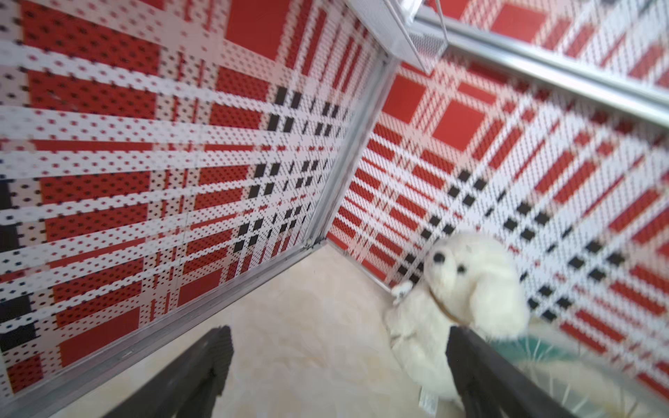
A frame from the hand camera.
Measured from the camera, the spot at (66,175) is 17.4 centimetres away.
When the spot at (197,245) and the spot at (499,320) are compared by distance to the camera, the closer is the spot at (499,320).
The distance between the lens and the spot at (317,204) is 56.9 centimetres.
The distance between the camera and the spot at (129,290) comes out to 26.9 centimetres.
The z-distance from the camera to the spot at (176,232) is 28.1 centimetres.
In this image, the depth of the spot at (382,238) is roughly 56.1 centimetres.
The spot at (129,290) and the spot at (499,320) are 42.2 centimetres apart.
